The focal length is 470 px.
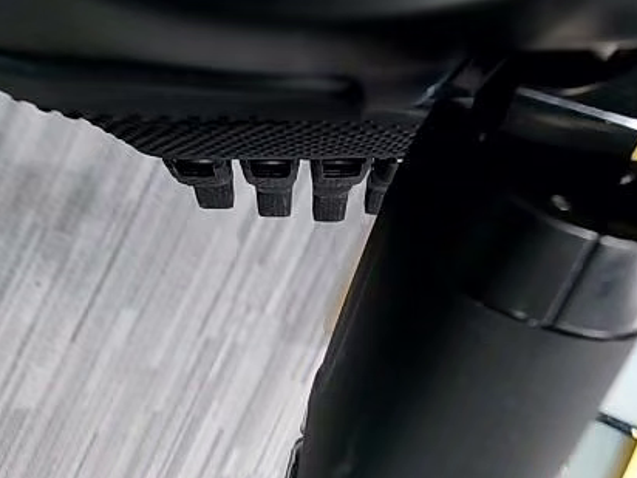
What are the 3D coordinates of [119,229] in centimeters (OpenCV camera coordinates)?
(-30.1, -1.2, 69.8)

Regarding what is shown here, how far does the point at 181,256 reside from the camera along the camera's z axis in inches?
31.80

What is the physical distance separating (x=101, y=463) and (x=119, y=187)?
0.501 metres

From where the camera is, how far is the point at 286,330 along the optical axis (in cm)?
114.6

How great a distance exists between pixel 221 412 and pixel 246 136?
105.6 centimetres

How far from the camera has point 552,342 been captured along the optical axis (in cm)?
5.4

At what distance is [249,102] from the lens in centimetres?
6.2

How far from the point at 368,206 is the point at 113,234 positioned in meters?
0.600

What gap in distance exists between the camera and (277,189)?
0.171 metres

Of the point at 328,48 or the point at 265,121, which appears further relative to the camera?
the point at 265,121

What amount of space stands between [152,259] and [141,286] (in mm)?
50

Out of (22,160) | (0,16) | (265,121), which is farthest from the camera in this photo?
(22,160)

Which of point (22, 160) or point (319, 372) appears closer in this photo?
point (319, 372)

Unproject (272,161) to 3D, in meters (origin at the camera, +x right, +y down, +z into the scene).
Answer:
(-0.013, -0.021, 0.132)

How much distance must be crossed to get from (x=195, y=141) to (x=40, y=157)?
0.585 m

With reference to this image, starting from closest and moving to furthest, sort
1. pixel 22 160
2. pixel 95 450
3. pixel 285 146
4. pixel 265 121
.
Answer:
1. pixel 265 121
2. pixel 285 146
3. pixel 22 160
4. pixel 95 450

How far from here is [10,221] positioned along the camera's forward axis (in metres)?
0.575

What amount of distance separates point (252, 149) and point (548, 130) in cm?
6.6

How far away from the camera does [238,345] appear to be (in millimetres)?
1017

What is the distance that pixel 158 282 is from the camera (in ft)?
2.581

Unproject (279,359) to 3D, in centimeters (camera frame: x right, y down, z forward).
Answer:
(-10.1, 30.7, 116.2)

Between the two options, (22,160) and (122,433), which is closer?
(22,160)

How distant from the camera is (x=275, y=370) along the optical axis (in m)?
1.172
